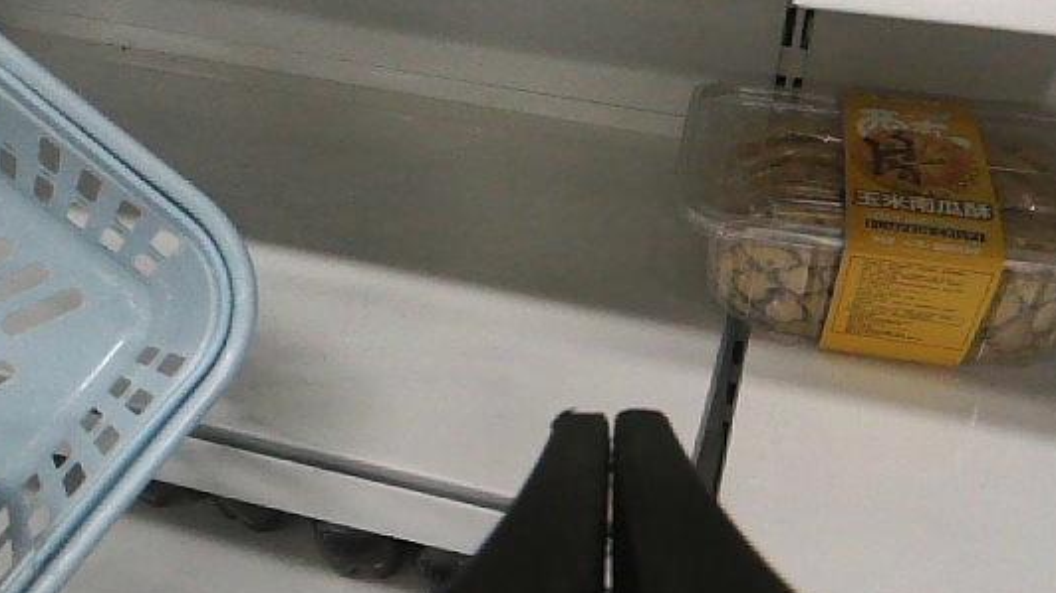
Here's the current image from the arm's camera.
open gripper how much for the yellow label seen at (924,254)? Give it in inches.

2.8

